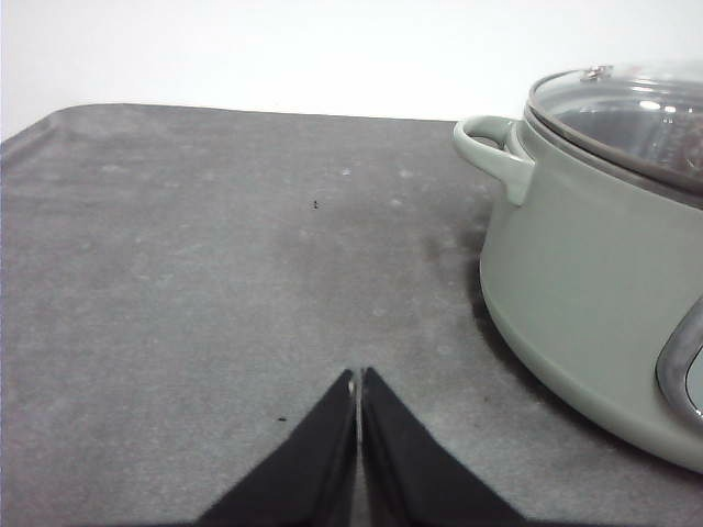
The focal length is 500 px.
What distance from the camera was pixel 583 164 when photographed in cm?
21.6

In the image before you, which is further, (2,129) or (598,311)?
(2,129)

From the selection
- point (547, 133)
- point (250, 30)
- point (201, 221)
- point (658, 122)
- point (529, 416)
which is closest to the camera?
point (547, 133)

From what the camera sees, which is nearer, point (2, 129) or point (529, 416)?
point (529, 416)

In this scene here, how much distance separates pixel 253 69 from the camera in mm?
675

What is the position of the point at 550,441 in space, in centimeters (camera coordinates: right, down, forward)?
(9.4, 9.2, 25.6)

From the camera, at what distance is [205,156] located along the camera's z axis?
0.551 m

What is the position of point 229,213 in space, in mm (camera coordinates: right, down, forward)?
(-121, -44, 442)

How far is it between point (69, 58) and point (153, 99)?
0.364 feet

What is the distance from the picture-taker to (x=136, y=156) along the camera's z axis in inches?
21.21

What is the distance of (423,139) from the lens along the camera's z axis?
2.111 ft

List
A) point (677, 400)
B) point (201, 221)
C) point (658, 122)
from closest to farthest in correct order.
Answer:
point (677, 400) → point (658, 122) → point (201, 221)

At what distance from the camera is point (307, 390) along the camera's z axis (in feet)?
0.903

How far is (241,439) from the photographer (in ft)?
0.808

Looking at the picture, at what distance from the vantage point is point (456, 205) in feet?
1.589

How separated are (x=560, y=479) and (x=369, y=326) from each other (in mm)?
139

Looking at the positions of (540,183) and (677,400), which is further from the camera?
(540,183)

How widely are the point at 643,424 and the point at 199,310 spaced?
0.258 meters

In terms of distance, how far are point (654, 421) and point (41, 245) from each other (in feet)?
1.357

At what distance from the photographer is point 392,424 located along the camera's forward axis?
8.3cm

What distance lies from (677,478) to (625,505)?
0.036m

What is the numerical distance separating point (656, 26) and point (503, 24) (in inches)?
8.04

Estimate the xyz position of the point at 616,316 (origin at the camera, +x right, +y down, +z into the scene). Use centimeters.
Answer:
(10.7, 2.3, 21.3)
